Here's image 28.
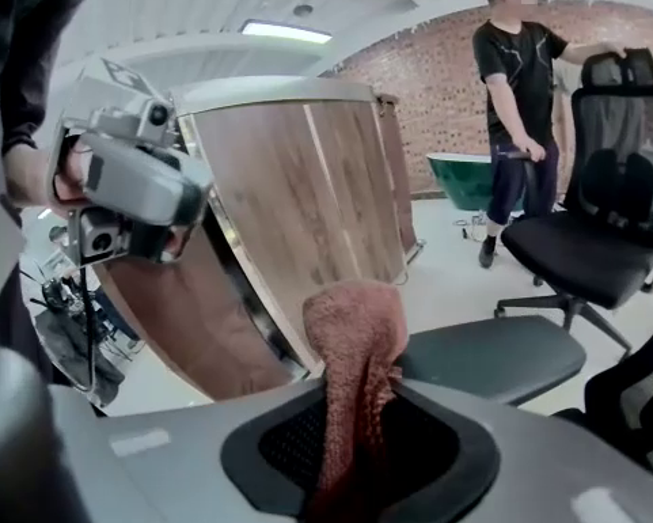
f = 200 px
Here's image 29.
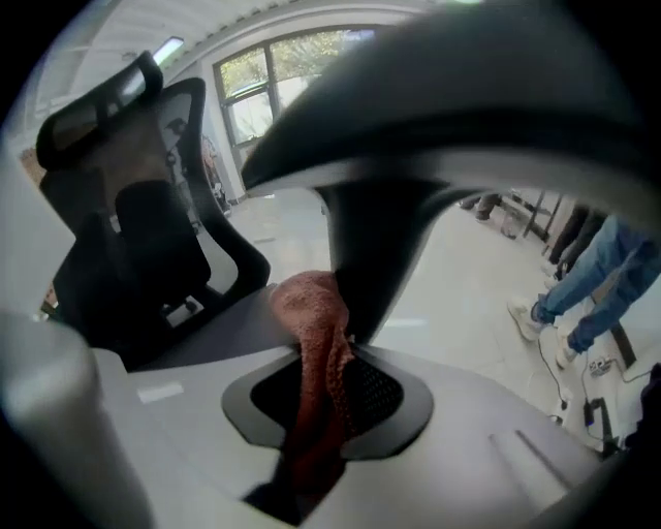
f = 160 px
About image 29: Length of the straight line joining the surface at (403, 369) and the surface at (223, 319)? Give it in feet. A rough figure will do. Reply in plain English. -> Roughly 1 foot.
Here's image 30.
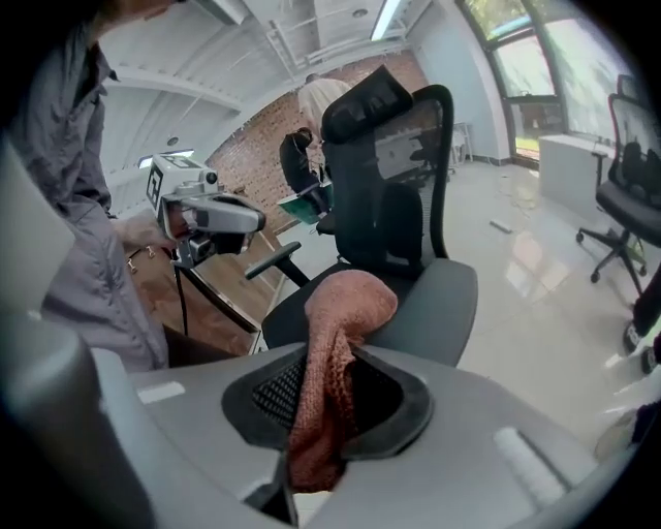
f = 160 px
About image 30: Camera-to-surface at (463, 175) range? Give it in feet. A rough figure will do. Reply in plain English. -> Estimated at 6 feet.
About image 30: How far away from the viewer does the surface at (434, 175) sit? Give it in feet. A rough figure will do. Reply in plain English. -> Maybe 1 foot.
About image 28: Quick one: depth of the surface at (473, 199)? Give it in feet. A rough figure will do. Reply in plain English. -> Approximately 6 feet.
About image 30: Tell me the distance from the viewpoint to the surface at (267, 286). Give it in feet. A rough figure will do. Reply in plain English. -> Roughly 4 feet.
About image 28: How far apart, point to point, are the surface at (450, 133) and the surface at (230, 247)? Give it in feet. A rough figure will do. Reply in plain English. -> Somewhere around 10 feet.
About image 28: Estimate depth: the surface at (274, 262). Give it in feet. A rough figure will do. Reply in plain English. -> Its depth is about 2 feet.
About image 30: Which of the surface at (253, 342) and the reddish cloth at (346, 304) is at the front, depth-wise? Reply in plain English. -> It's the reddish cloth at (346, 304).
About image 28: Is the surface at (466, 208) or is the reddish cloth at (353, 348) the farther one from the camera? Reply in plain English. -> The surface at (466, 208), I'd say.
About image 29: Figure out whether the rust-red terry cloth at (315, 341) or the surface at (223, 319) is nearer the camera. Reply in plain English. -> The rust-red terry cloth at (315, 341) is nearer the lens.
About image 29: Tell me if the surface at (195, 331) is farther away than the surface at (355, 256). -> yes
